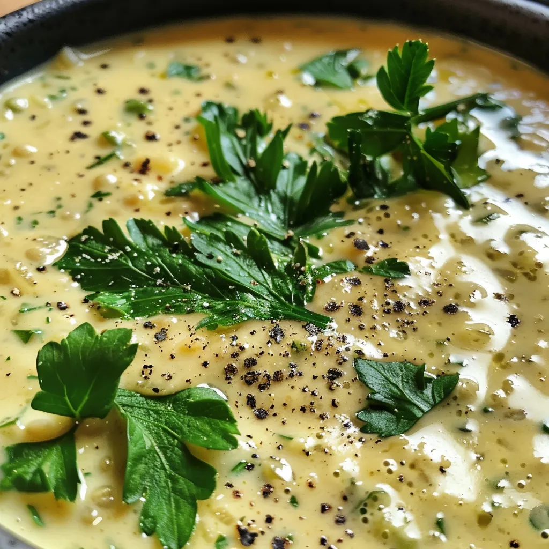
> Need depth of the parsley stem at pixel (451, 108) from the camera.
0.223 m.
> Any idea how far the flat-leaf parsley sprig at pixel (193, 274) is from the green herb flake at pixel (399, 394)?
0.046 m.
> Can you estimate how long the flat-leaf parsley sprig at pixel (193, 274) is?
0.057 m.
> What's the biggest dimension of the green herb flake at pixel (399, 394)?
0.020 m.
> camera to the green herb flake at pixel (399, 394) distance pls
0.185 m.
